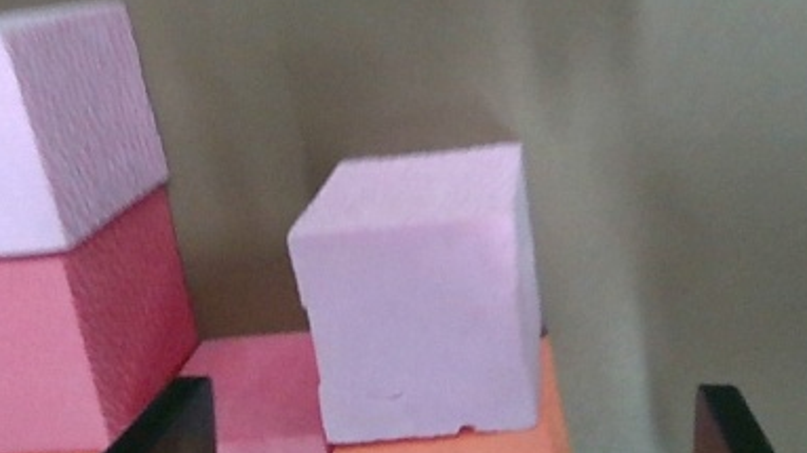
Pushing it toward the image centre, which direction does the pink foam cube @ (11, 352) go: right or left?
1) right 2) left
1) right
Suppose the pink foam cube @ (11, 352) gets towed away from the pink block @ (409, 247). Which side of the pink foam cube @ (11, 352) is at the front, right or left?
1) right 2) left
2) left
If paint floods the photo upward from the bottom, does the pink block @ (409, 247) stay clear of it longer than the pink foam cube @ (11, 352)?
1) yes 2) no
1) yes
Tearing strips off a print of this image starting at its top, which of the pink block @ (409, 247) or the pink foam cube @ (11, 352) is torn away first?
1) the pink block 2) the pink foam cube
1) the pink block
